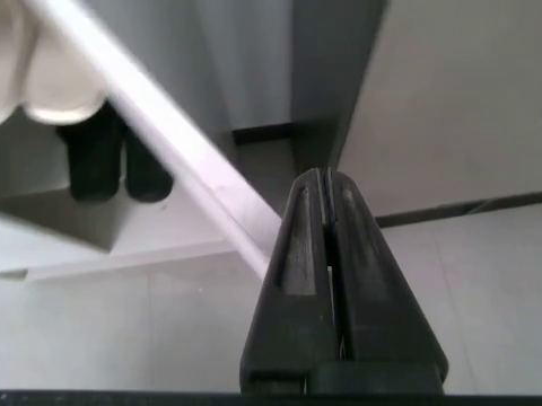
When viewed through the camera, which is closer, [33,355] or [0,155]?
[0,155]

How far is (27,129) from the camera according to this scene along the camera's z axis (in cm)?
63.9

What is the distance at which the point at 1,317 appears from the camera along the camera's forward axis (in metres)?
1.006

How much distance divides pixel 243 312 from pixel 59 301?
19.27 inches

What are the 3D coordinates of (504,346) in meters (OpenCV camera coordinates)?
(0.626, 0.388, 0.938)

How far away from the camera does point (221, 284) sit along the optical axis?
1.010m

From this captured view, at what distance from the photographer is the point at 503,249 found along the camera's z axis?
980 mm

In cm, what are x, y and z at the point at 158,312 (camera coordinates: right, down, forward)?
(-29.8, 29.3, 99.8)

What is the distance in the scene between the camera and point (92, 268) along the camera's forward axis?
1.024 meters

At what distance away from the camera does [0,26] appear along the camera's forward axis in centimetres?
40.3

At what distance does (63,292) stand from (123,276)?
0.163 m

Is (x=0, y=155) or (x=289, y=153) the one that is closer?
(x=0, y=155)

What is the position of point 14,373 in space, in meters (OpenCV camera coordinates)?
(-0.654, 0.437, 0.979)

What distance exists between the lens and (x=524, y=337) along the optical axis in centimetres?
93.3

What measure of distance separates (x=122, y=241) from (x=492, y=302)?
3.167 feet

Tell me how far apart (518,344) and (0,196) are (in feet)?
3.977

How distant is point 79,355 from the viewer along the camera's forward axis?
981 millimetres

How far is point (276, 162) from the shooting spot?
1.085 metres

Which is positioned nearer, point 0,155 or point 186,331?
point 0,155

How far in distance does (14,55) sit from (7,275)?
0.771 meters

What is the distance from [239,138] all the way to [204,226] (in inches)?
12.24
